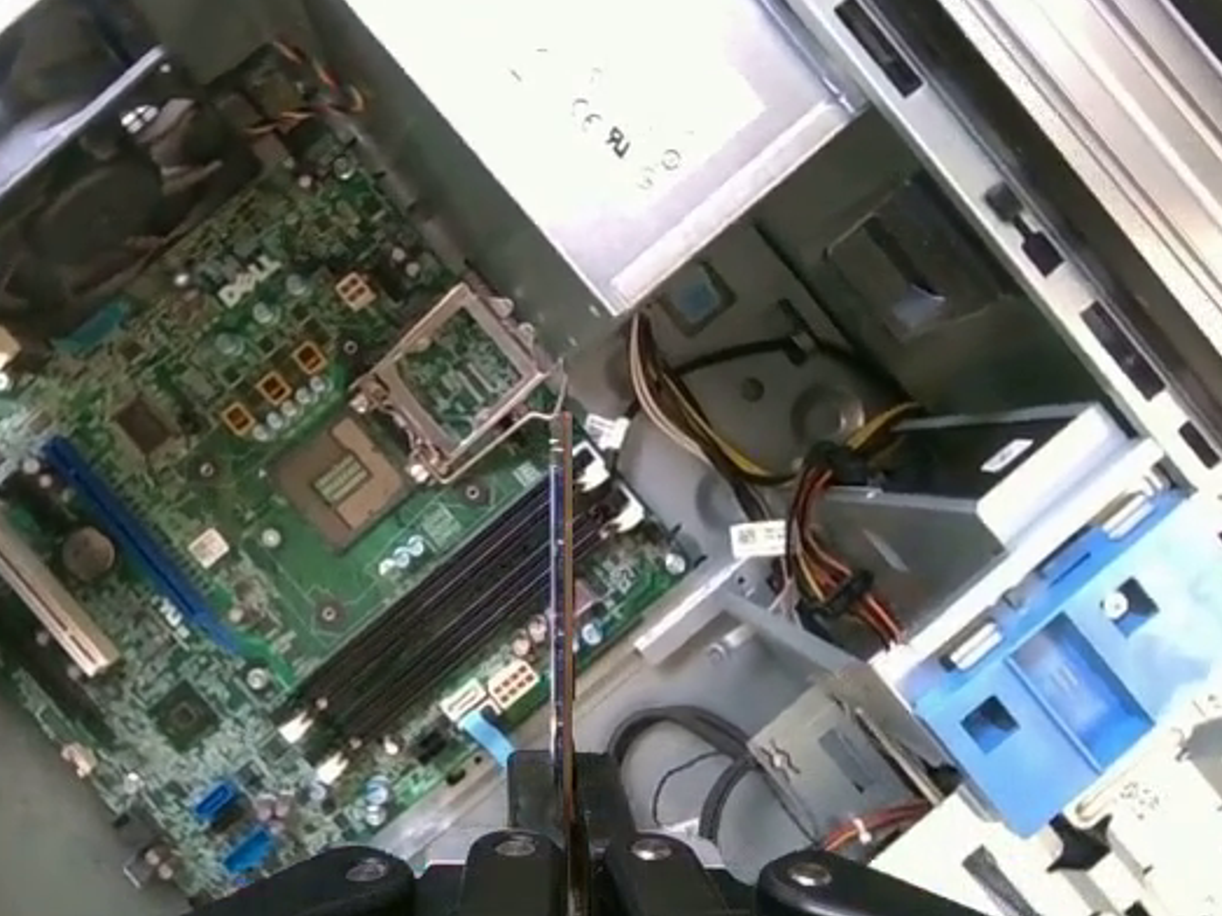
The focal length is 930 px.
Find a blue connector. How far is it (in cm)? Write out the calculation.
Pixel: (255, 847)
Opposite edges: (231, 872), (270, 833)
Size in pixels = √((270 − 231)² + (872 − 833)²) = 55 px
Physical size ≈ 2.2 cm
Depth = focal length × physical size ÷ size in pixels = 930 × 2.2 ÷ 55 = 37.2 cm
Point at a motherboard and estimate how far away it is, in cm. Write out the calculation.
Pixel: (234, 533)
Opposite edges: (42, 728), (523, 328)
Size in pixels = √((523 − 42)² + (728 − 328)²) = 626 px
Physical size ≈ 24.8 cm
Depth = focal length × physical size ÷ size in pixels = 930 × 24.8 ÷ 626 = 36.8 cm
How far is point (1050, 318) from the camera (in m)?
0.219
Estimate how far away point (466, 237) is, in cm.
32.9
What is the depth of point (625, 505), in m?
0.350
